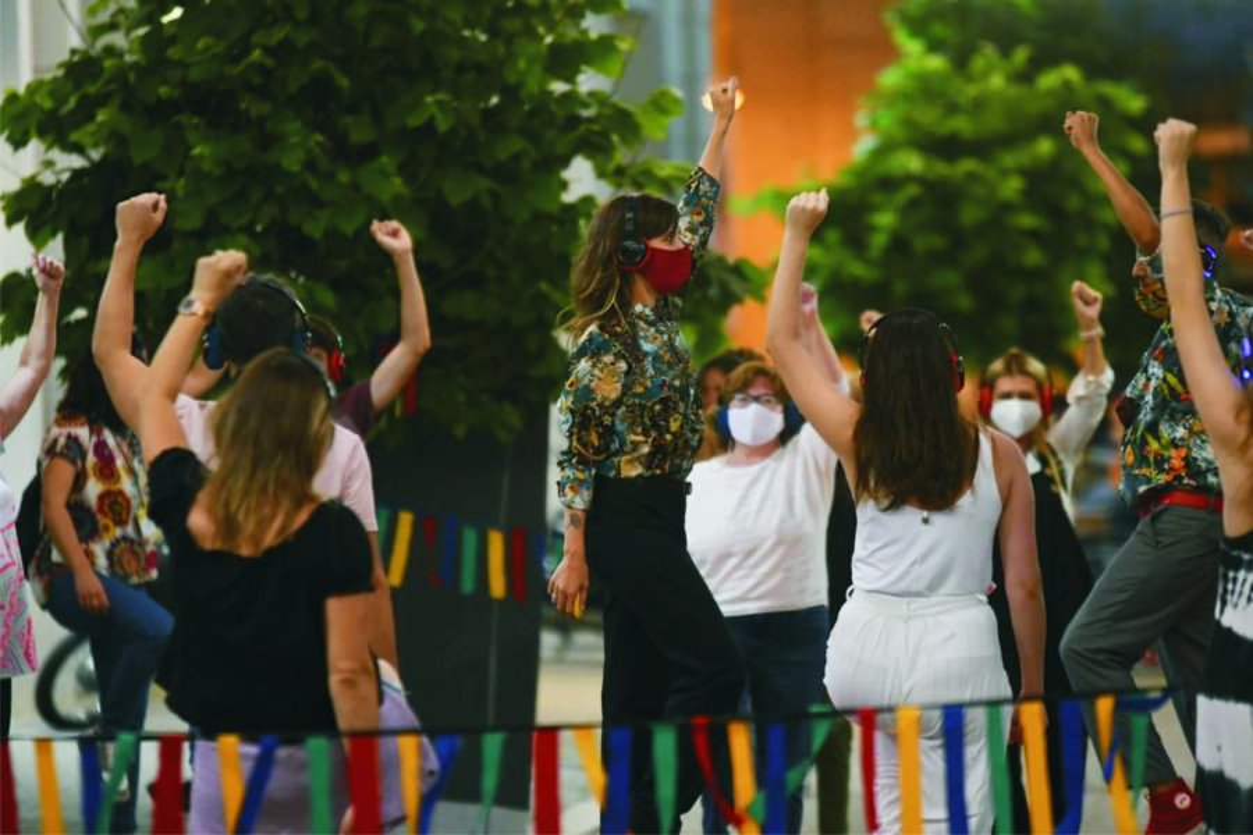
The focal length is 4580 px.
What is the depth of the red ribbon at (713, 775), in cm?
1121.1
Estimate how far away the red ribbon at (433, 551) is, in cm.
2045.3
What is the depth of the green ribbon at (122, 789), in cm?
1119.5
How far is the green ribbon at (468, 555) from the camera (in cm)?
2045.3
